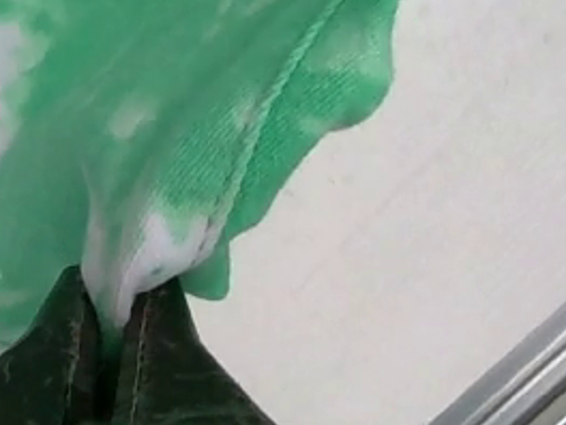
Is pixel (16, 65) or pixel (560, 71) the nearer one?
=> pixel (16, 65)
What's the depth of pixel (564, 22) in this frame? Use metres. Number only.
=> 0.297
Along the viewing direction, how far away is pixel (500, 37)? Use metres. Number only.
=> 0.290
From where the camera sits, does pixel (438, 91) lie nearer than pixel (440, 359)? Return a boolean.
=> true
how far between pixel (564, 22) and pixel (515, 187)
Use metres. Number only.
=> 0.059
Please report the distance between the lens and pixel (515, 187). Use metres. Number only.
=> 0.316
